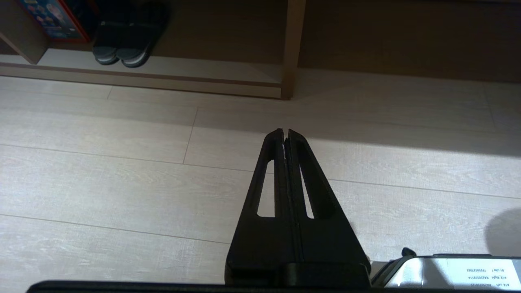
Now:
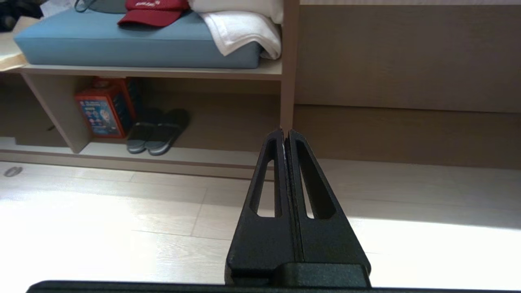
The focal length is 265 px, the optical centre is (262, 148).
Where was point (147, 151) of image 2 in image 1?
[121, 62]
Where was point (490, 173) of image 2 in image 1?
out of view
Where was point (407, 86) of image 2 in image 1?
out of view
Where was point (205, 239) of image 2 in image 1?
[199, 167]
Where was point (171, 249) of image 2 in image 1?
[164, 178]
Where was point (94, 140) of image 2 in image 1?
[52, 45]
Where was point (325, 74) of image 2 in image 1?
out of view
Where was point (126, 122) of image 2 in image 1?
[88, 20]
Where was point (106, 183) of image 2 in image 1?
[80, 101]
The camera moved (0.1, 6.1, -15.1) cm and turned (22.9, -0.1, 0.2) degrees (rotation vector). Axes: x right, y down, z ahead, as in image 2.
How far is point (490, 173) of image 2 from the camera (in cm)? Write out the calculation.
Same point in image 1: out of view, so can't triangulate
Estimated depth ≈ 98.5 cm
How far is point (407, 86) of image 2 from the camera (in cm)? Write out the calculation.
Same point in image 1: out of view, so can't triangulate
Estimated depth ≈ 122.6 cm
